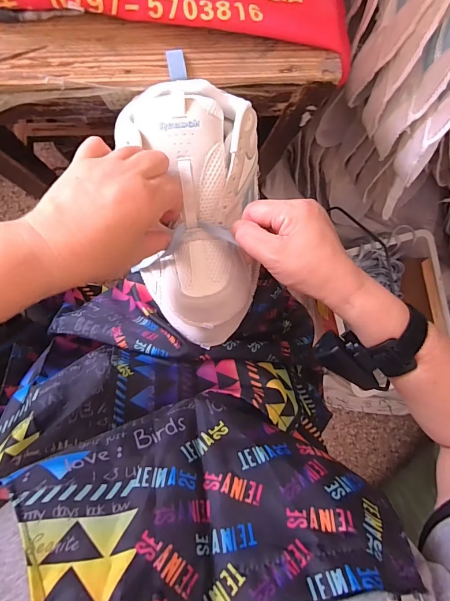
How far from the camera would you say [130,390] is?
332 millimetres

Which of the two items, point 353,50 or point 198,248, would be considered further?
point 353,50

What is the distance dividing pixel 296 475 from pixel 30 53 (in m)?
0.41

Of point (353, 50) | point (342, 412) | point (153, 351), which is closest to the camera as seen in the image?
point (153, 351)

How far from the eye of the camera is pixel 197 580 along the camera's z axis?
189 millimetres

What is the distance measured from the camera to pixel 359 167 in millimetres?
616

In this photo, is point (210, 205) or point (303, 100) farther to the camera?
point (303, 100)

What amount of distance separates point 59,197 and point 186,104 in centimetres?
13.6

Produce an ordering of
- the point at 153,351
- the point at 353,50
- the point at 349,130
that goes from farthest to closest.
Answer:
the point at 349,130
the point at 353,50
the point at 153,351

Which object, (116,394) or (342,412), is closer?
(116,394)

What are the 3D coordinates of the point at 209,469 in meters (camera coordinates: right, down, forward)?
(-0.011, 0.113, 0.237)

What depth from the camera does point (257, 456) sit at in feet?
0.79

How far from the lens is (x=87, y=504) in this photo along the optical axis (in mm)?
205

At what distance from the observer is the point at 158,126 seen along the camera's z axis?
304mm

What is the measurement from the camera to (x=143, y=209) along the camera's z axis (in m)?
0.25

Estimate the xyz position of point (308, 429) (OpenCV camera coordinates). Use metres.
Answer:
(0.085, 0.131, 0.360)

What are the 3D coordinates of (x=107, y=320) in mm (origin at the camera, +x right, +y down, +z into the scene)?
(-134, 23, 401)

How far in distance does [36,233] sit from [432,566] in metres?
0.33

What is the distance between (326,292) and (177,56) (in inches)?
10.14

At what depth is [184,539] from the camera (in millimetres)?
197

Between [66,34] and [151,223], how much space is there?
210 millimetres

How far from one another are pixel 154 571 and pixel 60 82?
38.4 cm

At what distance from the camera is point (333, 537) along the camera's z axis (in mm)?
206
